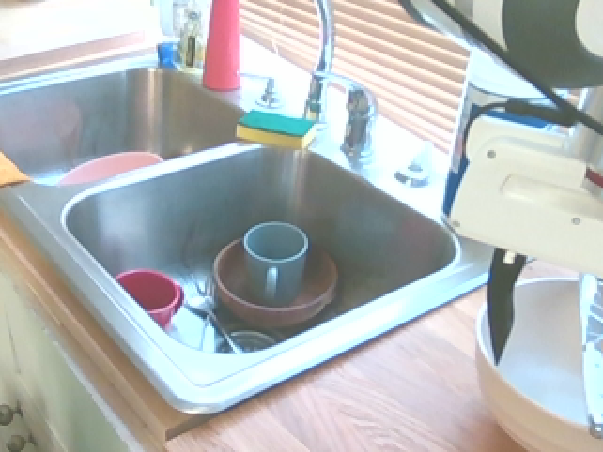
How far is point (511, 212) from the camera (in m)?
0.478
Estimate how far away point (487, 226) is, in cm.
49.2
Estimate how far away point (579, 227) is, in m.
0.457
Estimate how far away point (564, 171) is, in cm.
44.8
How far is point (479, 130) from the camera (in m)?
0.482
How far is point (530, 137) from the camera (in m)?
0.458
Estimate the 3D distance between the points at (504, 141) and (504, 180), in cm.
2.7
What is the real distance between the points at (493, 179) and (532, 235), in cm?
4.4
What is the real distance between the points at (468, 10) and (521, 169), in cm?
13.5
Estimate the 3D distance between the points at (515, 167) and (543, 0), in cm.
15.5
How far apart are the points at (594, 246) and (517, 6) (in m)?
0.189
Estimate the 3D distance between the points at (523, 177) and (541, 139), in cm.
2.5
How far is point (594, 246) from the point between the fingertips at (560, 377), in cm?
11.6
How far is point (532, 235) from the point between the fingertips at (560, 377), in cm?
11.9
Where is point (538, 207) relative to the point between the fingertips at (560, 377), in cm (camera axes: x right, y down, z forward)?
-4.4, -11.5, -6.1
